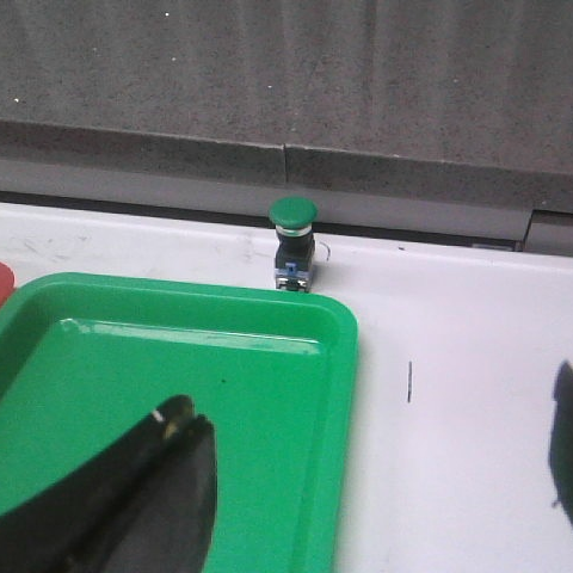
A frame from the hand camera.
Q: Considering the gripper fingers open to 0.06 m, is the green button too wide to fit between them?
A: no
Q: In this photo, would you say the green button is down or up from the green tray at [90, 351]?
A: up
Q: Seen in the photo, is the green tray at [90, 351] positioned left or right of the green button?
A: left
